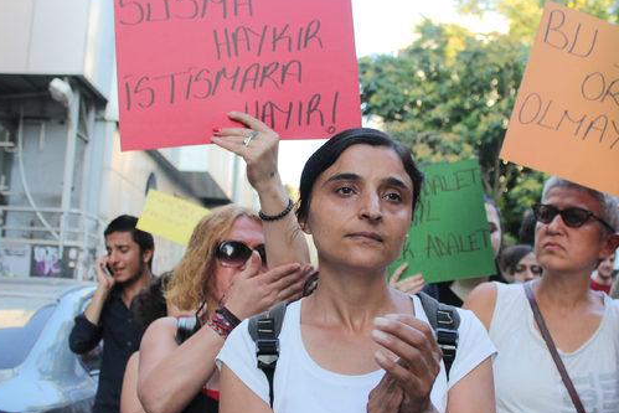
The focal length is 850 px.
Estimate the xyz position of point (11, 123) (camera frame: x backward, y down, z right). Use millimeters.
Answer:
(-18160, -1745, -6252)

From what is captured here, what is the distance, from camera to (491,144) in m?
21.7

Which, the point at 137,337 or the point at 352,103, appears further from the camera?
the point at 137,337

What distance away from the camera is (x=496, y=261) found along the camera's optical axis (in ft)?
16.3

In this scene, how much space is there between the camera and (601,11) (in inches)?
808

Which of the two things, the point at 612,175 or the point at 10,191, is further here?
the point at 10,191

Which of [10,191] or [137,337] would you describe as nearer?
[137,337]

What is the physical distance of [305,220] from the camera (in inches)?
88.3

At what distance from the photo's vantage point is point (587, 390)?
8.70 feet

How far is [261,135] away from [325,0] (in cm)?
59

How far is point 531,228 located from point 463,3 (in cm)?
2169

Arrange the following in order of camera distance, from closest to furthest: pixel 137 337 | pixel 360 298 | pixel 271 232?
pixel 360 298 < pixel 271 232 < pixel 137 337

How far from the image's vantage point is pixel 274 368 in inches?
76.6

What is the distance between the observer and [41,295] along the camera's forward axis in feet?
16.2

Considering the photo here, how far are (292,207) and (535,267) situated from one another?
3.52 meters

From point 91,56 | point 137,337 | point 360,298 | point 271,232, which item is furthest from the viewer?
point 91,56

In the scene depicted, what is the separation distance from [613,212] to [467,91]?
19730 millimetres

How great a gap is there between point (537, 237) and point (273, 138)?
1.03m

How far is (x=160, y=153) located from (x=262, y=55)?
1982cm

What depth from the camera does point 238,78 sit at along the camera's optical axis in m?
2.81

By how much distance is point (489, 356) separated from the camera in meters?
1.99

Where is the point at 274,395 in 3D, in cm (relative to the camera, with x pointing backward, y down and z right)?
(-192, 43, -8)

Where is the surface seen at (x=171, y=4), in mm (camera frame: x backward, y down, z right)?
(-2890, -680, -462)
